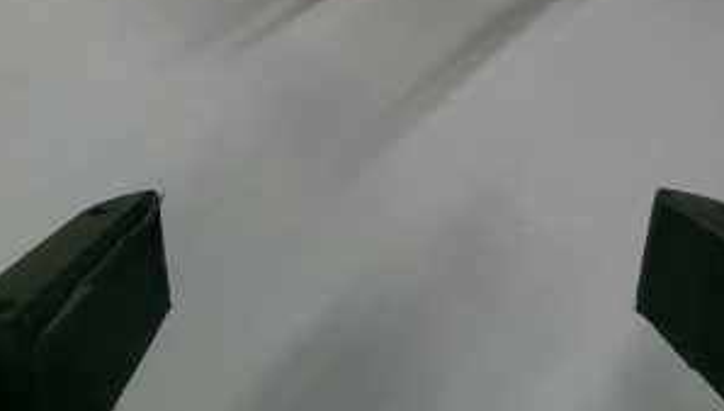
Given the surface at (360, 327) and the surface at (300, 144), return the one farther from the camera.
the surface at (300, 144)
how far is it the surface at (603, 353) to the surface at (300, 144)
approximately 11.0 cm
Check whether the distance from the camera to the surface at (404, 142) is below 30 cm. (Y/N)
Y
How far does the surface at (292, 74) sit from the surface at (404, 142)?
approximately 5.1 cm
How much depth separates the surface at (603, 353) from the surface at (27, 154)?
approximately 3.3 cm
How far is the surface at (292, 74) from me, looking through this camera?
approximately 19.2 cm
